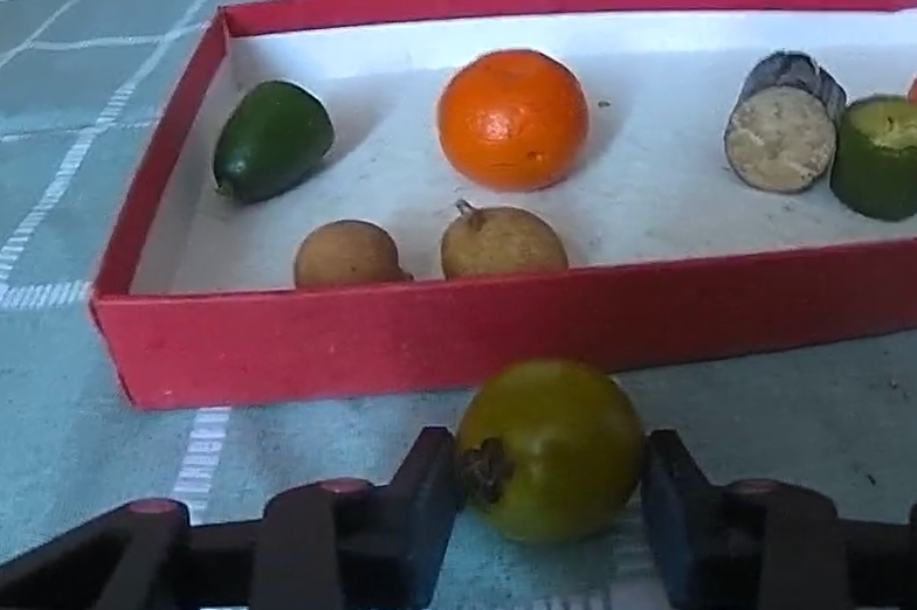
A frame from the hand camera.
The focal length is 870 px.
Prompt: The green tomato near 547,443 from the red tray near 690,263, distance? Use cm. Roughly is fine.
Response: Straight line: 5 cm.

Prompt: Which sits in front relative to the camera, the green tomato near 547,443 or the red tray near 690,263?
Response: The green tomato, it seems.

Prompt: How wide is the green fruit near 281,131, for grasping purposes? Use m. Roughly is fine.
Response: I'd put it at 0.03 m.

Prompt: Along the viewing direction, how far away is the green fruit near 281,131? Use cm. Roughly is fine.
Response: That's 25 cm.

